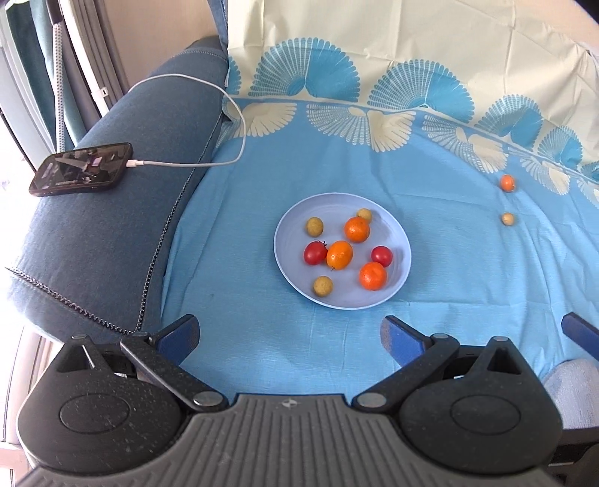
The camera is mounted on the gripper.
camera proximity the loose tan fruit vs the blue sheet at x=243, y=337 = the blue sheet
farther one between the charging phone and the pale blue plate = the pale blue plate
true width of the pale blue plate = 193mm
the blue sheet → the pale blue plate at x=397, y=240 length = 253mm
